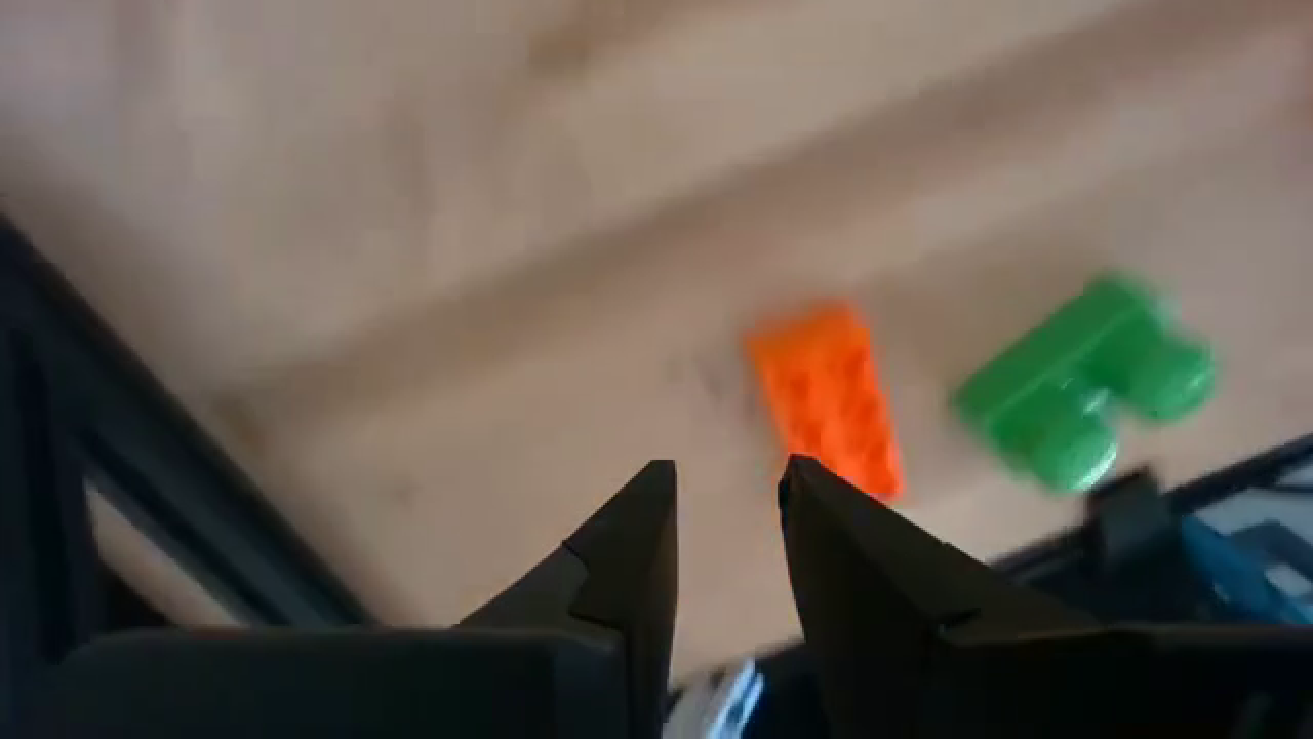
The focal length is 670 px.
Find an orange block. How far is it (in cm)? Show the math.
Location: (809, 349)
Opposite edges: (779, 430), (882, 394)
Apparent size = √((882 - 779)² + (430 - 394)²) = 109 px
Real size ≈ 3.7 cm
Depth = focal length · real size / apparent size = 670 · 3.7 / 109 = 22.7 cm
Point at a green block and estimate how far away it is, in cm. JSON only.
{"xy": [1104, 358], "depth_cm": 23.0}
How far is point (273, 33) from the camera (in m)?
0.15
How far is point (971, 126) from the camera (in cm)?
19.7
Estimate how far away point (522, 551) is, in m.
0.25
